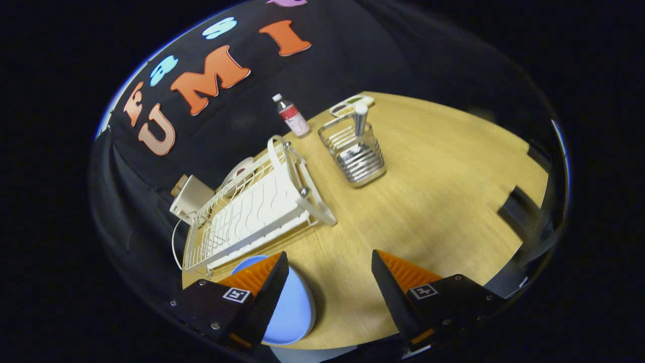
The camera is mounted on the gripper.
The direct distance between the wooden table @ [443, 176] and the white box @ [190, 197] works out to 73.1 centimetres.
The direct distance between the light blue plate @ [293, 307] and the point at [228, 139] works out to 79.1 centimetres.
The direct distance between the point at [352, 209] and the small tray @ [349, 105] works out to 46.7 centimetres.
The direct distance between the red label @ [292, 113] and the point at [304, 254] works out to 45.6 centimetres.
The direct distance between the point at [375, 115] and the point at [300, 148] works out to 25.4 centimetres.
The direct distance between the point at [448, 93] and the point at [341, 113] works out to 64.3 centimetres.
